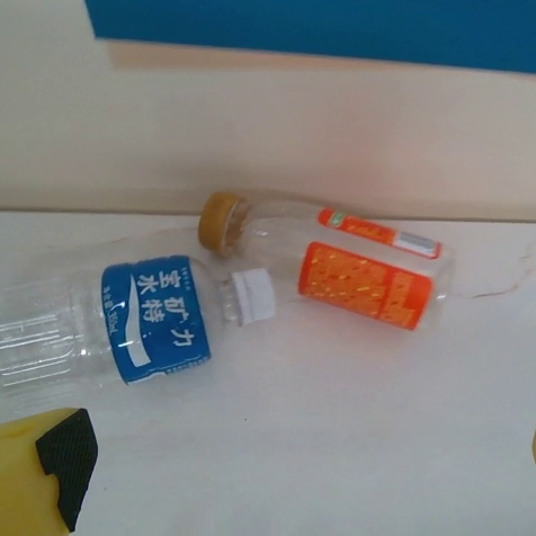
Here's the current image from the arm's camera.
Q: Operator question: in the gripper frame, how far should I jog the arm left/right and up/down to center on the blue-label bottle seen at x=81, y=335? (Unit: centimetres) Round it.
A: Move the gripper 11 centimetres to the left and 5 centimetres down.
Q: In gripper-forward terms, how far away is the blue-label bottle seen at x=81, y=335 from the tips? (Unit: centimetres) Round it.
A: Around 11 centimetres forward.
